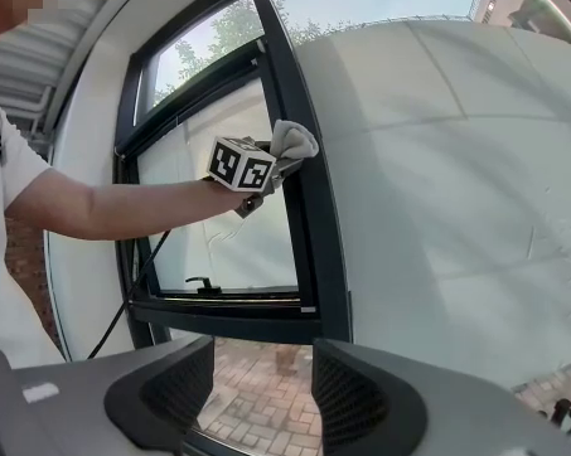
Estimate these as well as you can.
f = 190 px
Q1. Which would the camera see as farther away: the spot at (130, 246) or the spot at (392, 237)?
A1. spot at (130, 246)

Q2. Which would the camera see as farther away: the spot at (322, 124) or the spot at (269, 185)?
A2. spot at (322, 124)

Q3. Which would the camera see as farther away: the spot at (407, 350) or the spot at (206, 223)?
A3. spot at (206, 223)

